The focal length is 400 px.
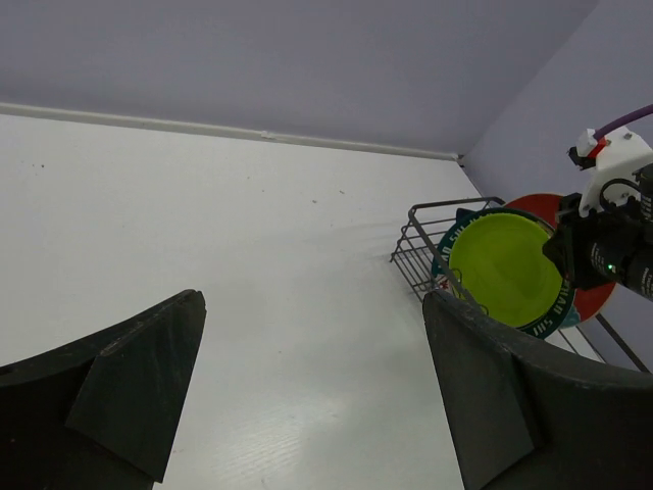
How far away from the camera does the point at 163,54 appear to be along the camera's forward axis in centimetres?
55.4

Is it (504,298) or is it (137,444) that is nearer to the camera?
(137,444)

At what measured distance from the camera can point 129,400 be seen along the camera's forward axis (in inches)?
3.73

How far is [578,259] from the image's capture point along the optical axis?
1.295 ft

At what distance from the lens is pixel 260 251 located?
54.6 centimetres

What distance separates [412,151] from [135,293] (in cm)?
69.5

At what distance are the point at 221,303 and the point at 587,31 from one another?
2.862 ft

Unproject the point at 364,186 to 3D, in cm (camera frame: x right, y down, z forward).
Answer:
(6.6, -12.1, 74.9)

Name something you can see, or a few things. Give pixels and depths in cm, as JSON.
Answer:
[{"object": "counter", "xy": [204, 226], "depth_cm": 53.0}]

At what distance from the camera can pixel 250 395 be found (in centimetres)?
42.1

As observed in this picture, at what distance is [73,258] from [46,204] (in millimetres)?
83

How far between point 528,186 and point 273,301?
688mm

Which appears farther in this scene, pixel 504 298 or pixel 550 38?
pixel 550 38

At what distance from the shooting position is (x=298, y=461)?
401 mm

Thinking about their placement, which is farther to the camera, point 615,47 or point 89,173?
point 615,47

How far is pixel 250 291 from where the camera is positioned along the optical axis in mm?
499

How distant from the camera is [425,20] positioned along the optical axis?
2.182 feet

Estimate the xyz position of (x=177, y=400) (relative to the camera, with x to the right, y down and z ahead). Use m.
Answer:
(-0.048, 0.047, 0.124)
